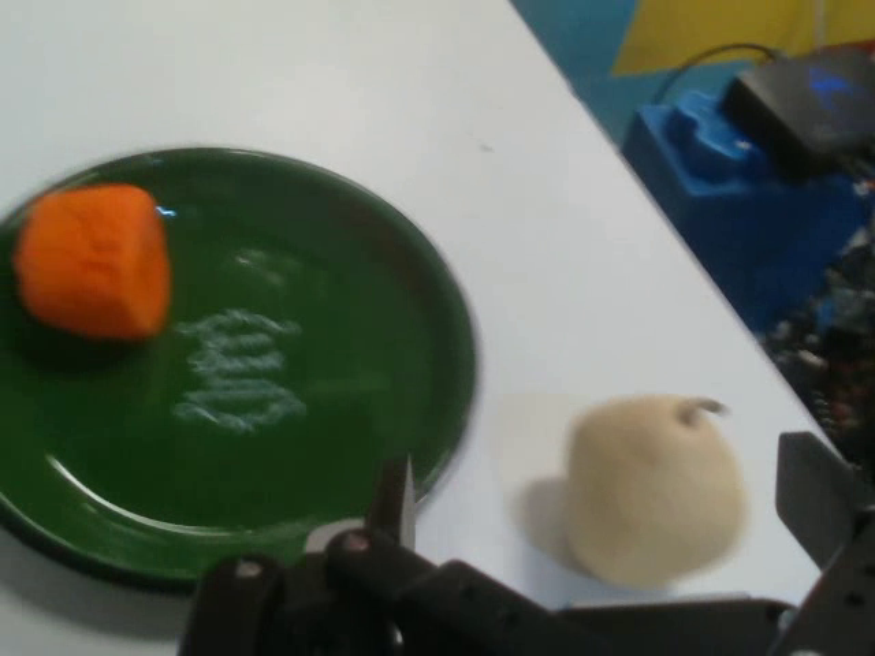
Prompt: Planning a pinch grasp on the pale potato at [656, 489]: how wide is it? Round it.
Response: Around 7 centimetres, I'd say.

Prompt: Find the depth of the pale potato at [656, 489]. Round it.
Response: The depth is 30 centimetres.

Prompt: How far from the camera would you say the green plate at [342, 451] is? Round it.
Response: Its depth is about 36 centimetres.

